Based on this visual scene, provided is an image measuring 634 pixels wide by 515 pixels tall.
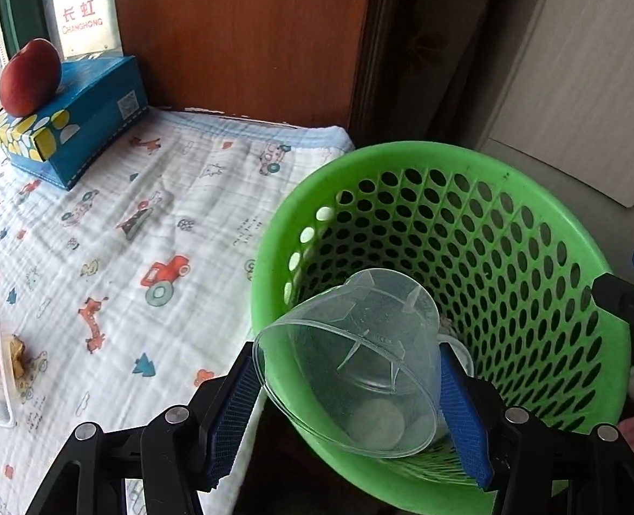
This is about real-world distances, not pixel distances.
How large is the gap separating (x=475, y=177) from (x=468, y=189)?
14mm

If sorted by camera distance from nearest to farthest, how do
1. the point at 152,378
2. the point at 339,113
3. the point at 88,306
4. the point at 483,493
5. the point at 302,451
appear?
the point at 483,493, the point at 152,378, the point at 88,306, the point at 339,113, the point at 302,451

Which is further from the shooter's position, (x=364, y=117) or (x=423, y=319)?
(x=364, y=117)

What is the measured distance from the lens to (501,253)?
29.4 centimetres

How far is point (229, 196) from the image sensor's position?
0.281 meters

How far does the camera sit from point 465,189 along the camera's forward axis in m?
0.275

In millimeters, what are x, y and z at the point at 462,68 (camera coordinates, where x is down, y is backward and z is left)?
(-383, -545, -281)

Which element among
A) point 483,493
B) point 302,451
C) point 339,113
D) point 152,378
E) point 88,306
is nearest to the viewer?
point 483,493

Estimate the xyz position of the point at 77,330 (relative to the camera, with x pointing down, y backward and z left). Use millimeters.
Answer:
(55, -209, 191)

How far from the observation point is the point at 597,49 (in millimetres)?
286

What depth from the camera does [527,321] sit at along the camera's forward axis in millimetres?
277

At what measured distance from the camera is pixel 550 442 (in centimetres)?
5.5

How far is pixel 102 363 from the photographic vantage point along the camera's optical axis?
0.196 metres

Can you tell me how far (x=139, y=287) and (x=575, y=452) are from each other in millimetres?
267

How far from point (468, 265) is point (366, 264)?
4.32 inches

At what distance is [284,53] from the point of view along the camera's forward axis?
0.921 ft

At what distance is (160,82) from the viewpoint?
1.112ft

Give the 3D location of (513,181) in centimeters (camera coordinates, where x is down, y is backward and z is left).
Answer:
(-6.8, -25.0, -17.0)

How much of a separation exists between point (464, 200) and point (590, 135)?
1.248 feet

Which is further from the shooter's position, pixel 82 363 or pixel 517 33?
pixel 517 33

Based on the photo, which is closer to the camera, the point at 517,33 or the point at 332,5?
the point at 332,5

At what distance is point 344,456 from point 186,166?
29.2 centimetres

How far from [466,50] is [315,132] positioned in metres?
0.426
